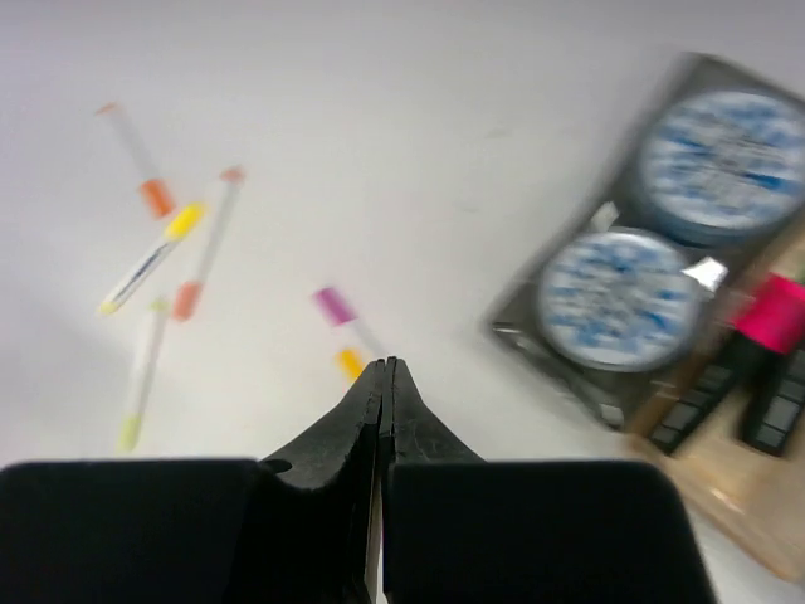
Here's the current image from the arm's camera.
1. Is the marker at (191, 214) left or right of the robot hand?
The answer is left.
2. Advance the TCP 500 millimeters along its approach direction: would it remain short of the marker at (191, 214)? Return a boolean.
false
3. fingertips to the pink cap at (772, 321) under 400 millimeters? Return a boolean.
true
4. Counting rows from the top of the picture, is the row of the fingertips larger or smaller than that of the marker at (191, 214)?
The row number is larger for the fingertips.
